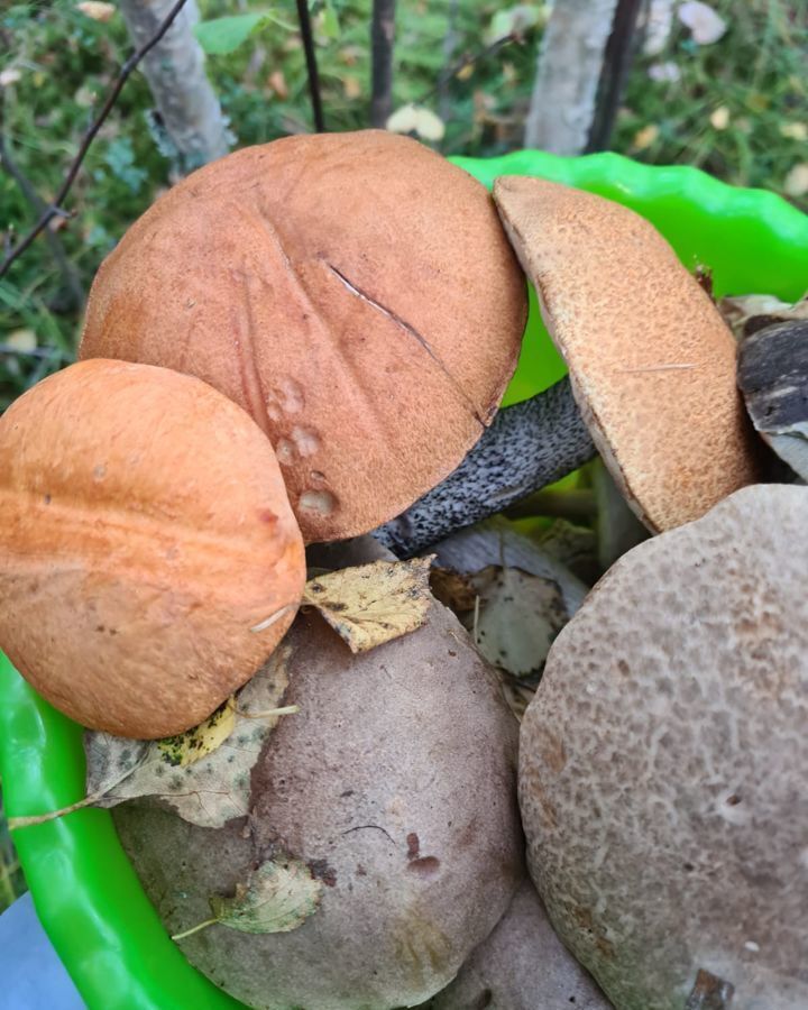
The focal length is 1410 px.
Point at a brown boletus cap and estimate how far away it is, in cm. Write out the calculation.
Position in the image: (327, 312)
Opposite edges: (141, 218), (498, 400)
Span in pixels = sqrt((498 - 141)^2 + (400 - 218)^2) = 401 px
Real span ≈ 11.1 cm
Distance = focal length * real span / span in pixels = 1410 * 11.1 / 401 = 39.0 cm
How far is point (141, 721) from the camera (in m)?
0.36
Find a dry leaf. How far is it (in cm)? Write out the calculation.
Position in the image: (177, 765)
Opposite edges: (14, 826), (294, 709)
Span in pixels = sqrt((294 - 14)^2 + (826 - 709)^2) = 303 px
Real span ≈ 8.3 cm
Distance = focal length * real span / span in pixels = 1410 * 8.3 / 303 = 38.6 cm
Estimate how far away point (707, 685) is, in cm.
35.4
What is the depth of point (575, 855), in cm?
38.0
